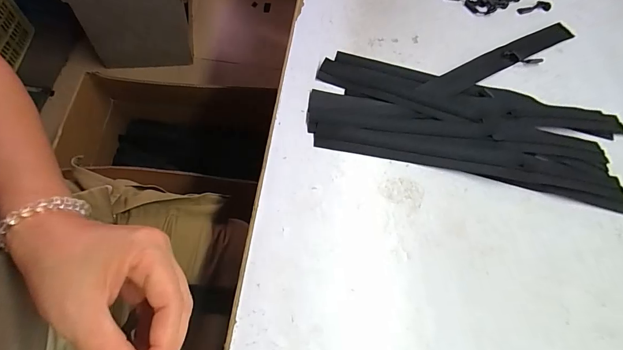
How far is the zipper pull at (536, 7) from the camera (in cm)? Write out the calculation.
Edges: (516, 9), (551, 5)
Actual size ≈ 5.4 cm
Size in the image = sqrt((551 - 516)^2 + (9 - 5)^2) = 35 px
Focal length ≈ 340 px
Distance from the camera = focal length * actual size / size in the image = 340 * 5.4 / 35 = 52.5 cm
